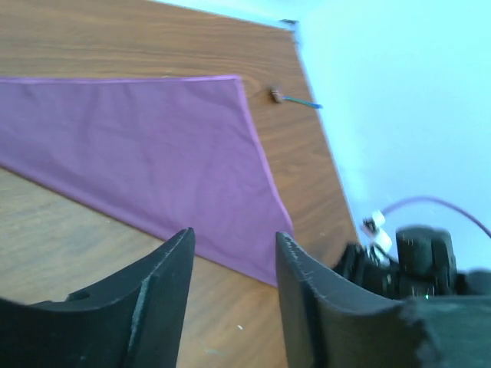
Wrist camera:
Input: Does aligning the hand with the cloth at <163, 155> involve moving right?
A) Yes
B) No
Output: B
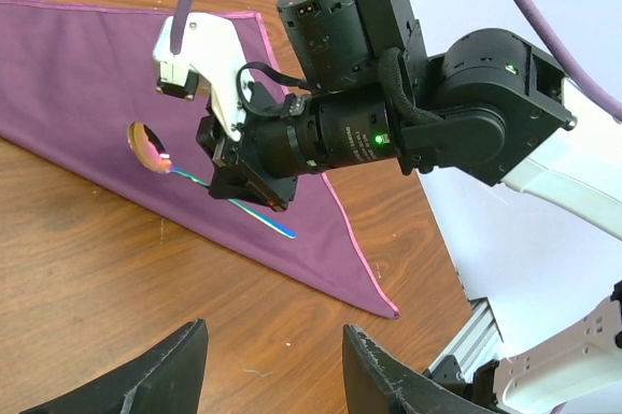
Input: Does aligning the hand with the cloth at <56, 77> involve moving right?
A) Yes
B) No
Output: B
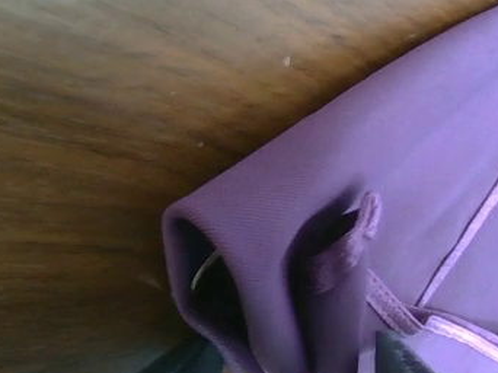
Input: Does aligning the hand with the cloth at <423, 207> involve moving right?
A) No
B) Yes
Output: B
